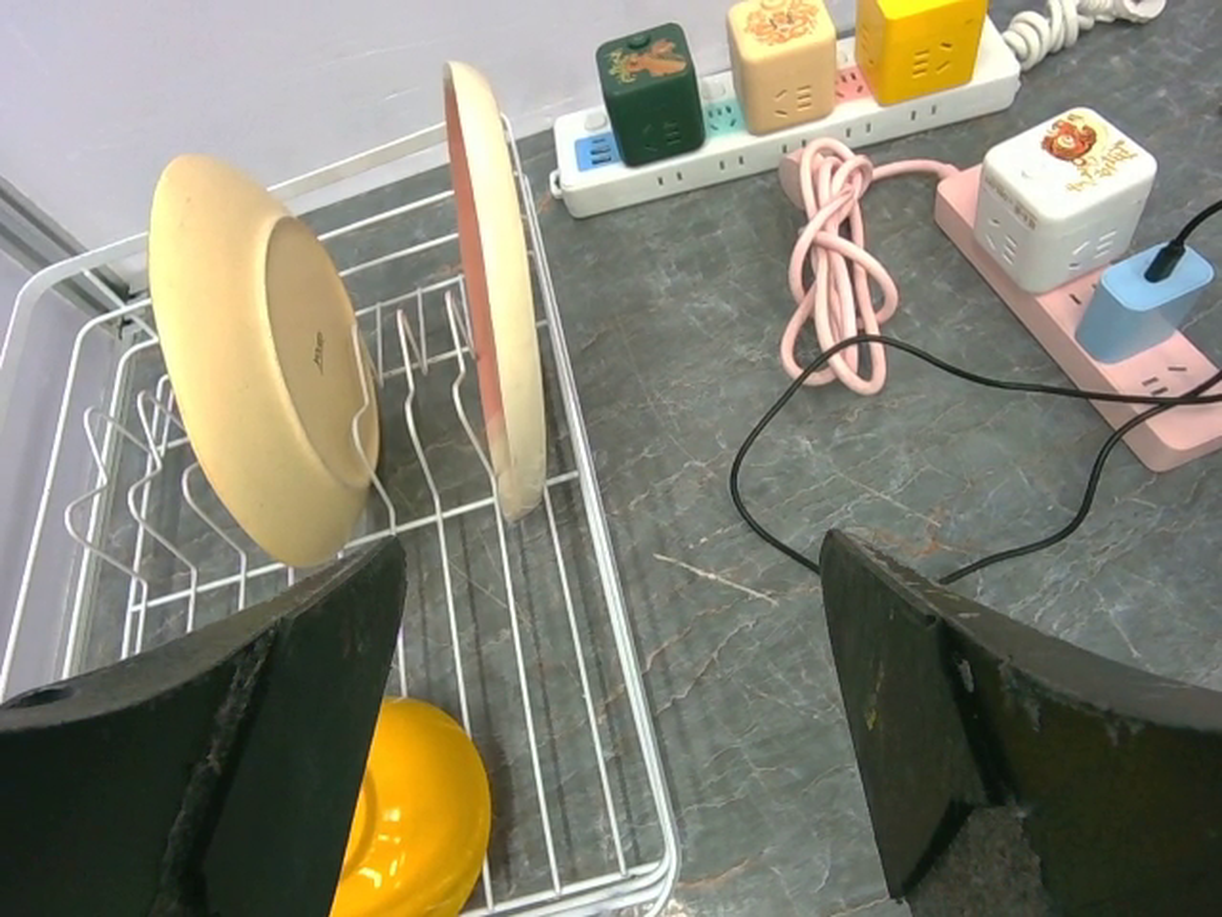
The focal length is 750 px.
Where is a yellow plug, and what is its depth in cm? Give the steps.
Location: (919, 46)
Edges: (856, 52), (976, 52)
Span in the image = 976 - 856 = 120 px
True span: about 7.1 cm
Distance = focal length * true span / span in the image = 750 * 7.1 / 120 = 44.4 cm
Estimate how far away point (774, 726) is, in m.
0.339
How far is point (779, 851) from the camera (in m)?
0.315
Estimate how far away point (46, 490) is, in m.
0.450
